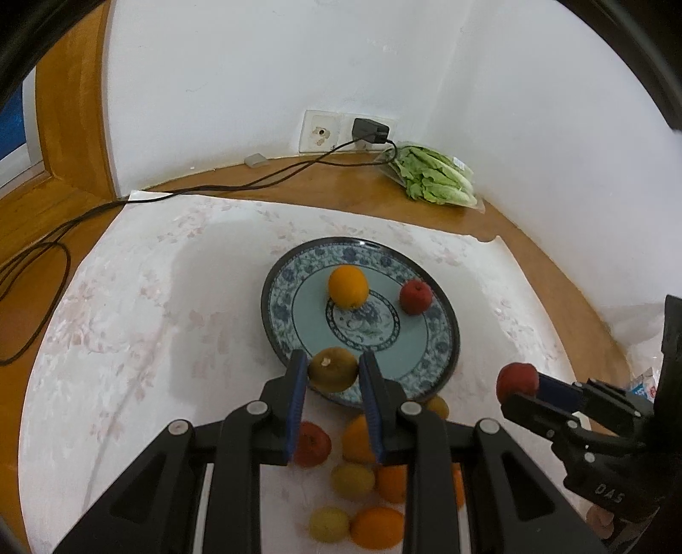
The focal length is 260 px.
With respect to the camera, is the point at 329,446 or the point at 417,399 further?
the point at 417,399

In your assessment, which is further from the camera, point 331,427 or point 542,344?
point 542,344

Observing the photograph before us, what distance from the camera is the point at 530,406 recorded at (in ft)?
0.342

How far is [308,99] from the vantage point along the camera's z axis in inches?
14.62

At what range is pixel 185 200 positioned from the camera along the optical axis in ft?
0.950

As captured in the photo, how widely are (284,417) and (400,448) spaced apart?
0.037m

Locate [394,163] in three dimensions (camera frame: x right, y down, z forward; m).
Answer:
(0.119, -0.233, 0.427)

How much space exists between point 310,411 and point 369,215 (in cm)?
27.9

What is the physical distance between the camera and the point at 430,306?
0.802 ft

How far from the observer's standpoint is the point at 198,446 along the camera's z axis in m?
0.063

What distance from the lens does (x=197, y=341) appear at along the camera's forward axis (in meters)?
0.177

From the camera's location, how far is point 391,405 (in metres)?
0.081

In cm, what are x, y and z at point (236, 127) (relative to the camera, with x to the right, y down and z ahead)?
(-14.8, -26.0, 33.6)

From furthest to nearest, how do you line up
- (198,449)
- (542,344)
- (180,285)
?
1. (542,344)
2. (180,285)
3. (198,449)

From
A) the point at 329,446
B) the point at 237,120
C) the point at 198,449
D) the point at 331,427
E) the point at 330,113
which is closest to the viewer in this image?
the point at 198,449

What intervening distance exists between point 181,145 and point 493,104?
2.286 ft

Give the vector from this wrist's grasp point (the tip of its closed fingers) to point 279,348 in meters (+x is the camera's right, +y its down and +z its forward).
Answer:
(-0.034, 0.004, 0.042)

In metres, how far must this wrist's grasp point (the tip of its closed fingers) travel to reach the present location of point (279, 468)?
0.082

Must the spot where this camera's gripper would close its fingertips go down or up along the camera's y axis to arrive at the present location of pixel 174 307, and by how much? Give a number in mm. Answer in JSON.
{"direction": "up", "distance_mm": 21}

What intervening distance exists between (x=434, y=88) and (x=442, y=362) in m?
0.703

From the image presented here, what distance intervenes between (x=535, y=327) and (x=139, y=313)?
17.66 inches

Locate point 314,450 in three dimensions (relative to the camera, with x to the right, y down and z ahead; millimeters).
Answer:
(-8, 88, 126)

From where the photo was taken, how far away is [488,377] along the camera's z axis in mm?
213

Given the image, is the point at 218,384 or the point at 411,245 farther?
the point at 411,245

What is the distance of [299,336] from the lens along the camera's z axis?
19.5 cm

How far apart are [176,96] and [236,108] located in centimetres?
10.2

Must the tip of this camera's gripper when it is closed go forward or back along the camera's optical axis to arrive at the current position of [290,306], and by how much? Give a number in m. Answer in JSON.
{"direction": "forward", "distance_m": 0.081}
